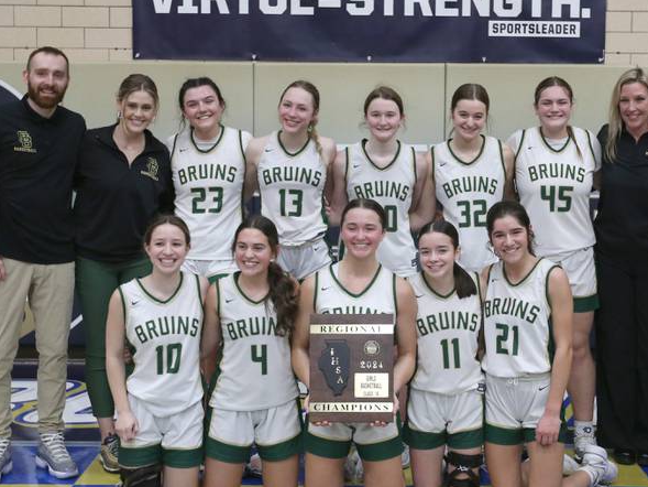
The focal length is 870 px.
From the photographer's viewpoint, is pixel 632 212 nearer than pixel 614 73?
Yes

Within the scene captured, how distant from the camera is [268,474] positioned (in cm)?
357

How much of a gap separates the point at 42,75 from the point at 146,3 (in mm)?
2251

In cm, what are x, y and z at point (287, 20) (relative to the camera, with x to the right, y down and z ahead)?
(-24, -149, 588)

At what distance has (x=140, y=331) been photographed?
3577 mm

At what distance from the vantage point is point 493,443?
11.7 ft

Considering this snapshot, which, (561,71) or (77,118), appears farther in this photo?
(561,71)

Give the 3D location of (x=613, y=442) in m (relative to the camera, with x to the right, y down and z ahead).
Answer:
(1.41, 0.96, 4.17)

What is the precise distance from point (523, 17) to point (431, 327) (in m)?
3.01

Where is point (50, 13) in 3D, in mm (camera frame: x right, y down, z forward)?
(-1885, -1580, 6136)

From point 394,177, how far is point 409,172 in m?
0.09

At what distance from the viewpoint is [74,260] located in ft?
13.4

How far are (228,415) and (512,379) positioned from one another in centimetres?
117

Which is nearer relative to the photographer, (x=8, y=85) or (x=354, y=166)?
(x=354, y=166)

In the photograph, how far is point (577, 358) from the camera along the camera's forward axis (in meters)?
4.05

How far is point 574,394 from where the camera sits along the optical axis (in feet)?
13.3

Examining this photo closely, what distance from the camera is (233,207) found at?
4129 millimetres

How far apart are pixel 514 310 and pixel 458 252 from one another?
1.09 feet

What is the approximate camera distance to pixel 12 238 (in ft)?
12.9

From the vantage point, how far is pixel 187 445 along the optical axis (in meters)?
3.53

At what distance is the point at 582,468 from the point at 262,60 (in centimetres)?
348
